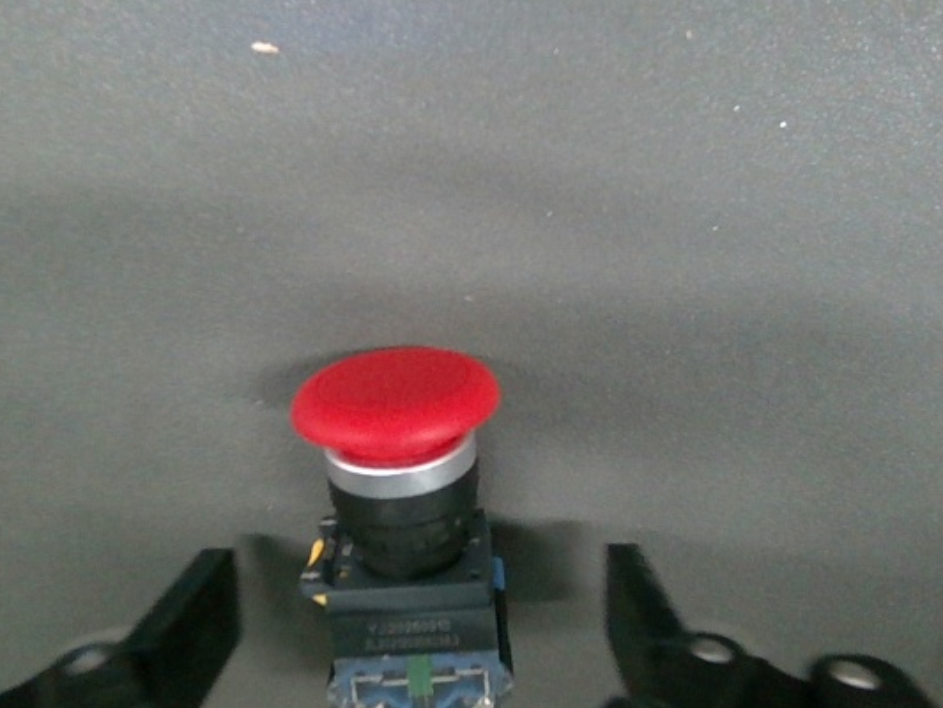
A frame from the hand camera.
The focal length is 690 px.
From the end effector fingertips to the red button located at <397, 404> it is seven centimetres.
